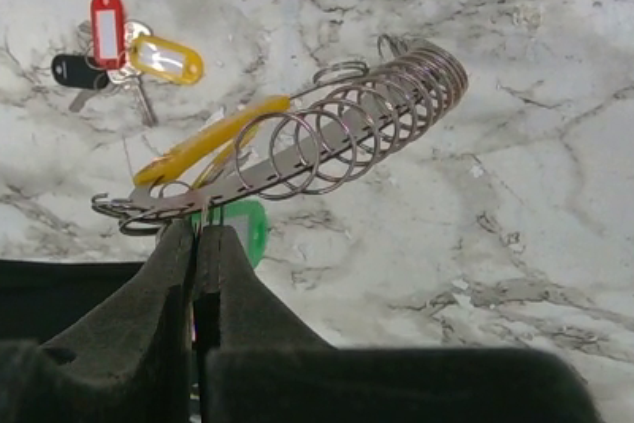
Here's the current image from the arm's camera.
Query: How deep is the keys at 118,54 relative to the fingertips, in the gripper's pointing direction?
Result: approx. 21.8 cm
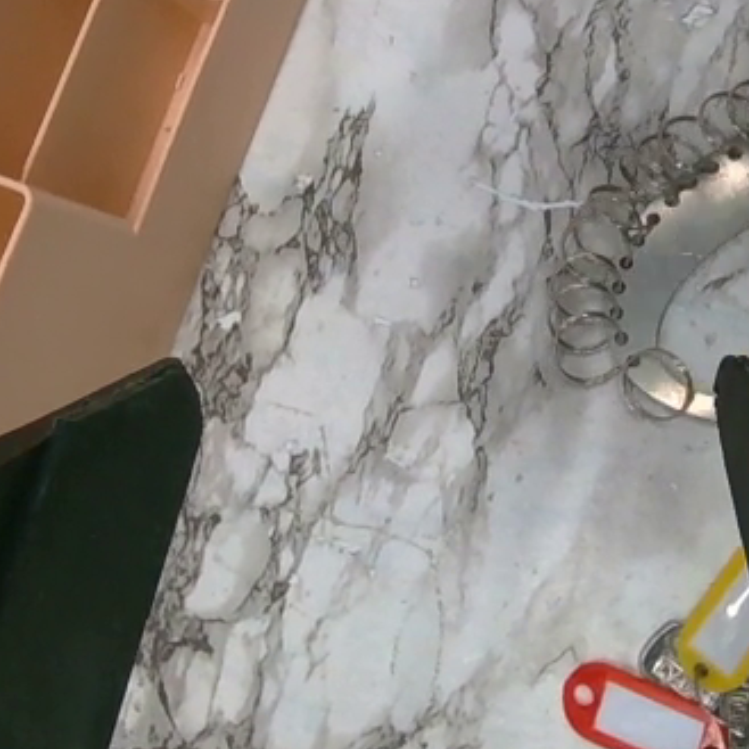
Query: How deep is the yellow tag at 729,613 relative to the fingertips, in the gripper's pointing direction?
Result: approx. 0.6 cm
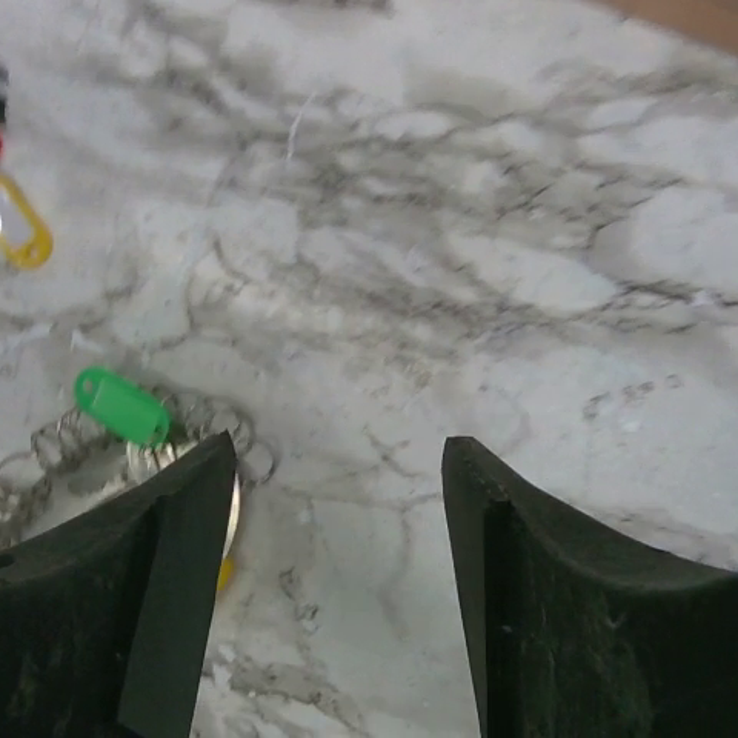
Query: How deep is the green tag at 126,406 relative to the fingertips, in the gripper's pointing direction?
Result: approx. 6.9 cm
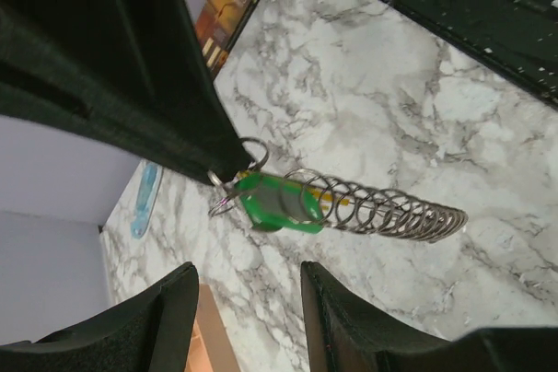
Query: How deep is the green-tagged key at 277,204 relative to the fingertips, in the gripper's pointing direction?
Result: approx. 1.1 cm
